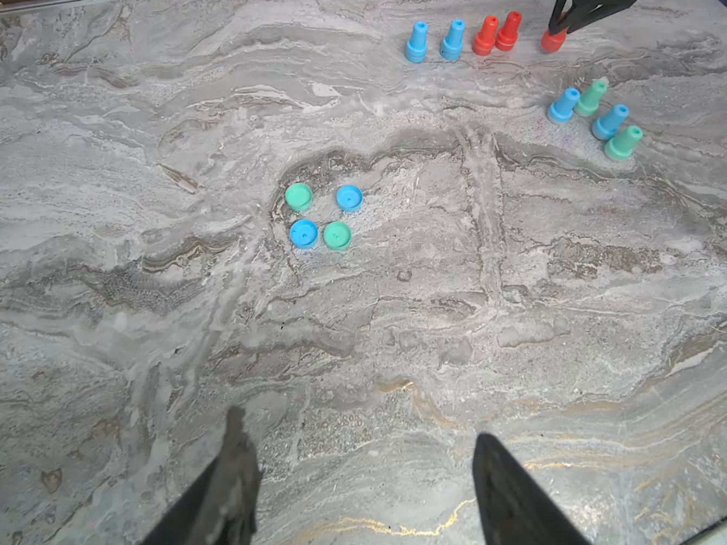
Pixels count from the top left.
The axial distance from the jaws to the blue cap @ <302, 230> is 25.5 cm.
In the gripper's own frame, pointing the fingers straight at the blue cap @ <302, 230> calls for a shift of 5.9 cm to the left and 5.4 cm down.
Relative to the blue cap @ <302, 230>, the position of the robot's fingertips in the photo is lower.
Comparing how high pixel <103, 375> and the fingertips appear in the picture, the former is higher.
